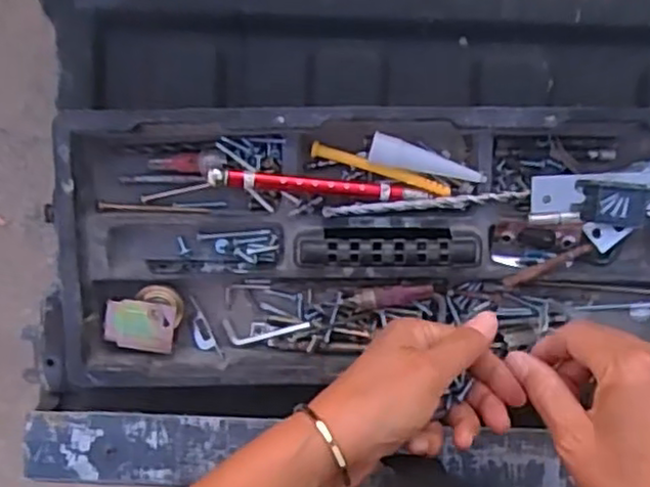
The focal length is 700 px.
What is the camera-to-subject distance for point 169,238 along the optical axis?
1.579ft

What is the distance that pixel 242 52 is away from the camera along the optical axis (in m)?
0.479

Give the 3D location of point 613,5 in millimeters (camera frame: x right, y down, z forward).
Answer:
(193, -159, 461)

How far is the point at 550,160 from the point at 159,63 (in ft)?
0.905

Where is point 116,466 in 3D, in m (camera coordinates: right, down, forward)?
(-0.147, 0.157, 0.496)

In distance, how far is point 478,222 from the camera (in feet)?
1.528

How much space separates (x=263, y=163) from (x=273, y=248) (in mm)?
58

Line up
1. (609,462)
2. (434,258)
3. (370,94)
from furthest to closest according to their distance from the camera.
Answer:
1. (370,94)
2. (434,258)
3. (609,462)

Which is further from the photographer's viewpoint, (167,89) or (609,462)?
(167,89)

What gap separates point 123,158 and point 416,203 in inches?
7.89

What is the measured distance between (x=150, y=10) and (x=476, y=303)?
300 millimetres

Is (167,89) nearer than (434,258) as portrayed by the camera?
No

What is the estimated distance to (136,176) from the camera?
0.478 meters

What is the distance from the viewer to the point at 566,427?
355 mm

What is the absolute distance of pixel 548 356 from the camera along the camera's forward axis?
39.3 centimetres

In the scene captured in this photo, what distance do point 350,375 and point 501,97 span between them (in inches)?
8.92

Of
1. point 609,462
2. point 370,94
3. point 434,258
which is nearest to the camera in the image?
point 609,462

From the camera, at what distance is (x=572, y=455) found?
34.8 centimetres

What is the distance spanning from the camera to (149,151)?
476mm

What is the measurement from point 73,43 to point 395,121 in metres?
0.223

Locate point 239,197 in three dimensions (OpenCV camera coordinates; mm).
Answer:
(-59, -31, 484)

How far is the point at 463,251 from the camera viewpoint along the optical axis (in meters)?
0.439
